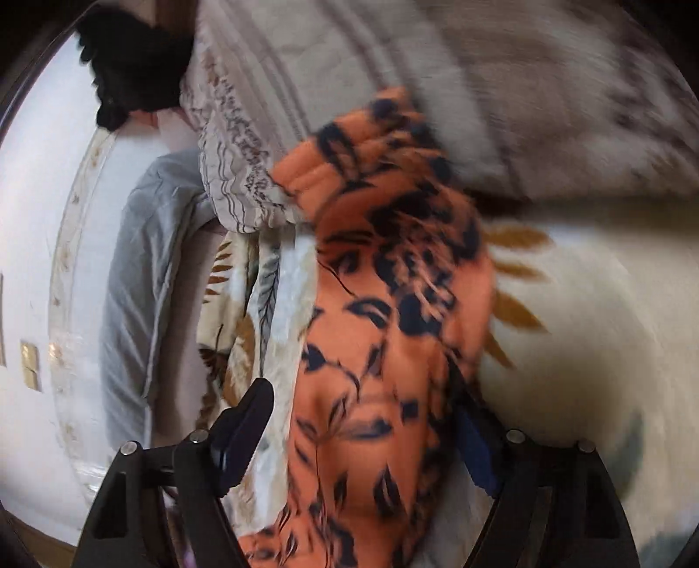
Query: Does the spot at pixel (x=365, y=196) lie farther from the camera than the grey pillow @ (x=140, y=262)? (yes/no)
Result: No.
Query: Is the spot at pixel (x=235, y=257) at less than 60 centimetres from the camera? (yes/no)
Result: Yes.
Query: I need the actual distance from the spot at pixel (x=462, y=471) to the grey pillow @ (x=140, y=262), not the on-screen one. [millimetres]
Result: I get 454 millimetres.
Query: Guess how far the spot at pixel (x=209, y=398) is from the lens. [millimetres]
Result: About 389 millimetres.
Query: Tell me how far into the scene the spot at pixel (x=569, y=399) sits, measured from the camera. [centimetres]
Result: Estimated at 7 centimetres.
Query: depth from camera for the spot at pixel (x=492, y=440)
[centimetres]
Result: The spot at pixel (x=492, y=440) sits about 7 centimetres away.
